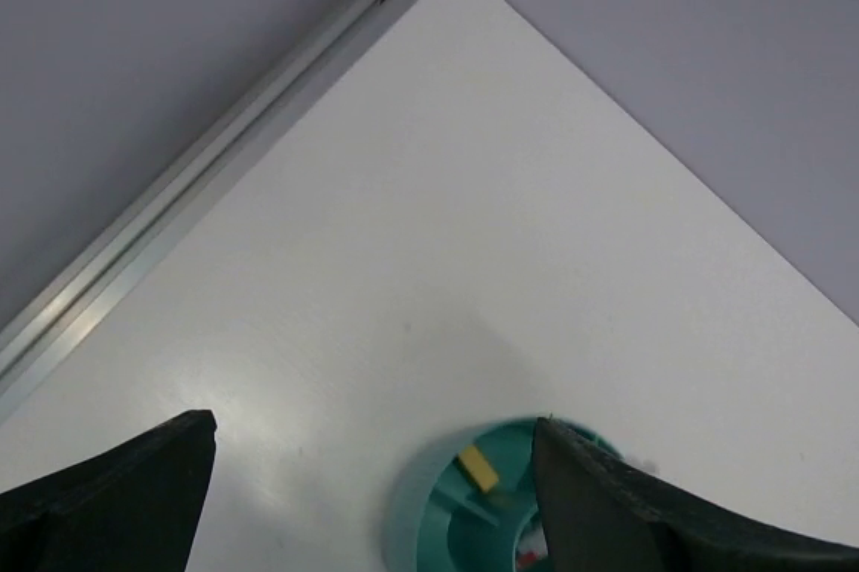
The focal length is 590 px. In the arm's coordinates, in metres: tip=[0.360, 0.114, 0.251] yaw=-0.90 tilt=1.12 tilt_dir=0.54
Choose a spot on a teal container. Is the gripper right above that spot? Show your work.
Teal container: at (450, 539)
Spot straight below the gripper: (284, 465)
Error right in the image ≈ 0.102 m
Error up in the image ≈ -0.045 m
Image right, in the arm's axes = (cos(yaw), sin(yaw)) = (cos(-0.90), sin(-0.90)) = (0.622, -0.783)
Image up, in the arm's axes = (-sin(yaw), cos(yaw)) = (0.783, 0.622)
Move = error right · image right + error up · image up = 0.102 · (0.622, -0.783) + (-0.045) · (0.783, 0.622) = (0.028, -0.108) m
Target = tip + move = (0.360, 0.114) + (0.028, -0.108) = (0.388, 0.006) m
Distance to move = √(0.028² + (-0.108)²) = 0.112 m
Lined up (within 0.02 m)? 0.112 ≥ 0.02, so no
